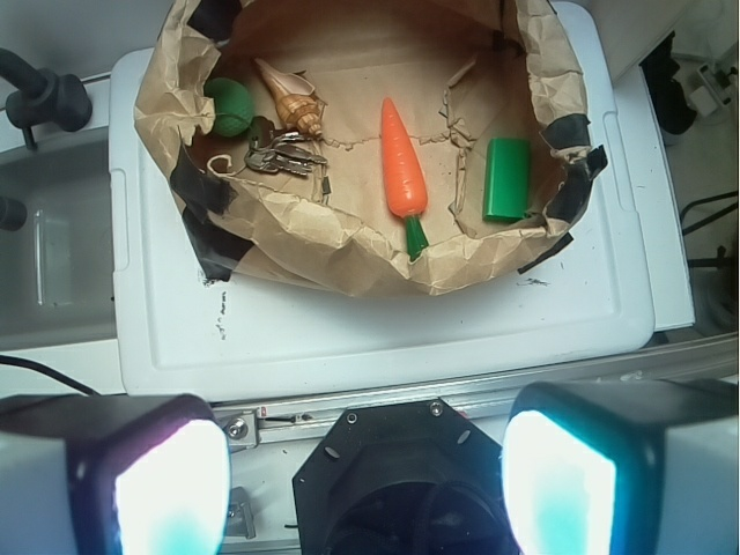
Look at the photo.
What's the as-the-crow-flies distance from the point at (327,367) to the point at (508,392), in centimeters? 14.5
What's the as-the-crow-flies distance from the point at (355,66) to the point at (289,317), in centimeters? 21.3
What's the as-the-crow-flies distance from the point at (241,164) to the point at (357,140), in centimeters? 9.5
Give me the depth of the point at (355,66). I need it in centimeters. 30.9
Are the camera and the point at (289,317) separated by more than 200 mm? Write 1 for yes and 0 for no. 1
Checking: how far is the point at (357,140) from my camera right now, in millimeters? 305
